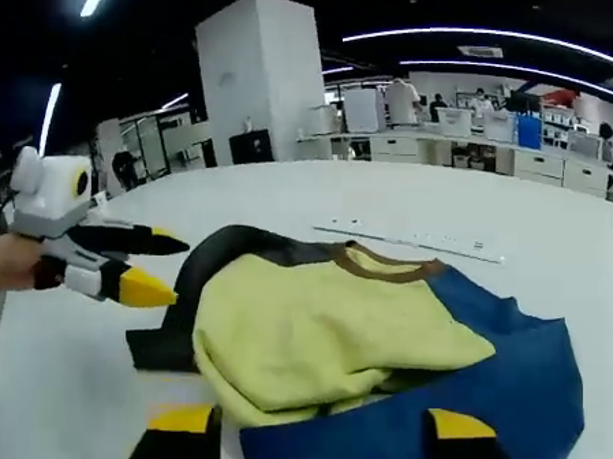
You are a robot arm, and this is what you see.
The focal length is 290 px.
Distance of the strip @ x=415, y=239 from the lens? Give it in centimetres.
38.8

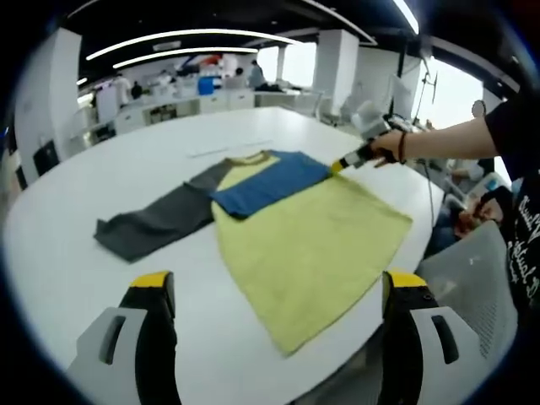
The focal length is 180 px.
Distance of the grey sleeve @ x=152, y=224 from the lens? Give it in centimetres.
25.3

